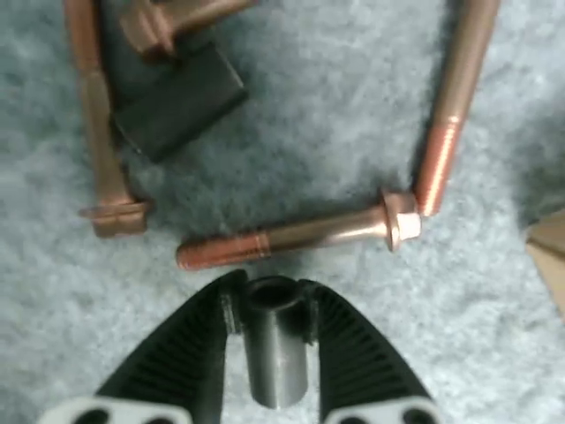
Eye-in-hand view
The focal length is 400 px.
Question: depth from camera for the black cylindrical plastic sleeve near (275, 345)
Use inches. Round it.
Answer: 4

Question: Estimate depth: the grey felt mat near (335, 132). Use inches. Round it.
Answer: 5

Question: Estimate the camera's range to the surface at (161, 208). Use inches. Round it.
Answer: 5

